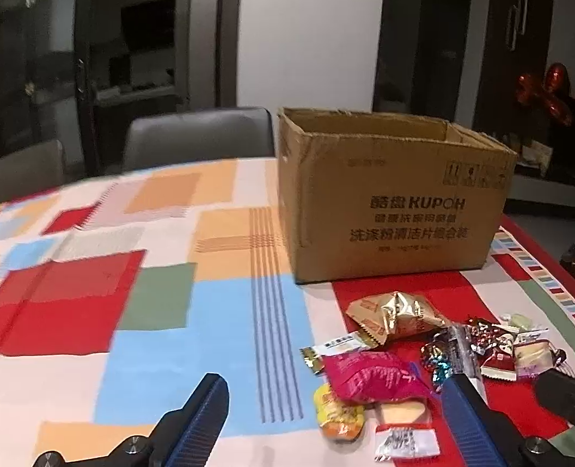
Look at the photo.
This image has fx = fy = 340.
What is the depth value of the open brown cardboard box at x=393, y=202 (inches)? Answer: Approximately 11.7 in
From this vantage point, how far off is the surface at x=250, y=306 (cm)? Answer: Approximately 31.1 cm
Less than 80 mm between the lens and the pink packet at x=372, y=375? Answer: No
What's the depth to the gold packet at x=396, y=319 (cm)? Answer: Approximately 24.5 cm
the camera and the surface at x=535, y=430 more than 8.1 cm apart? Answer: Yes
